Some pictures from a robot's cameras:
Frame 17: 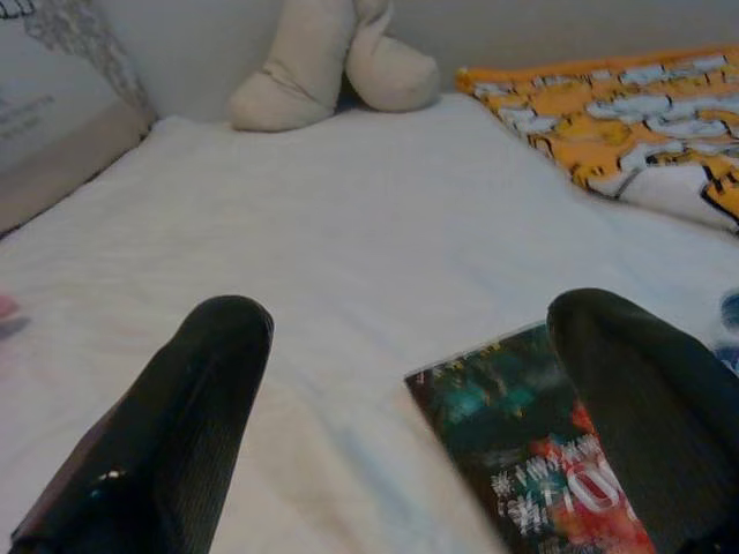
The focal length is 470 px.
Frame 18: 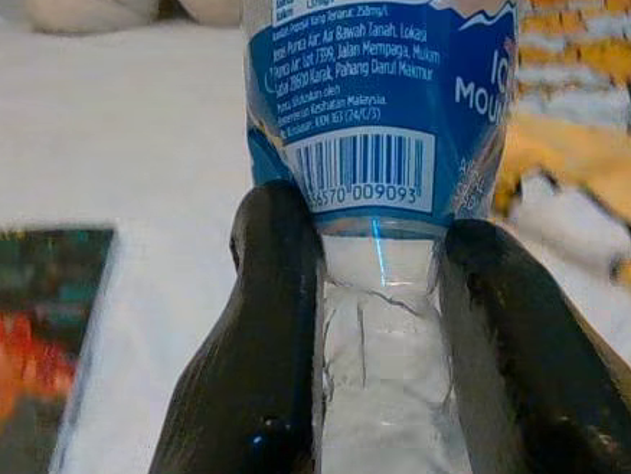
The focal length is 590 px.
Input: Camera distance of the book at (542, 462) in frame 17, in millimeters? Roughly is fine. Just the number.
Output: 253
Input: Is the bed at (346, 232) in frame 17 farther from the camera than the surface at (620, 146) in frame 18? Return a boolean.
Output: True
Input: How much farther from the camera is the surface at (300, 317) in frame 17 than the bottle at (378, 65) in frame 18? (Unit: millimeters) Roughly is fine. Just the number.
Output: 345
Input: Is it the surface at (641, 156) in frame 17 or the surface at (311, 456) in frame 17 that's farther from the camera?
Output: surface at (641, 156) in frame 17
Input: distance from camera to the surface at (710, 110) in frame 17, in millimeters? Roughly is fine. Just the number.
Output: 782
